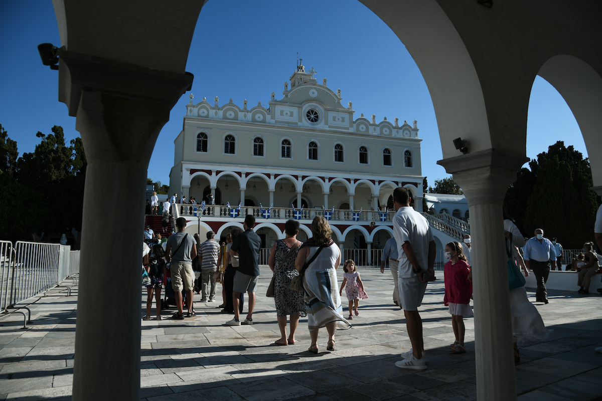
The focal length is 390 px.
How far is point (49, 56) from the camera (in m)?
2.238
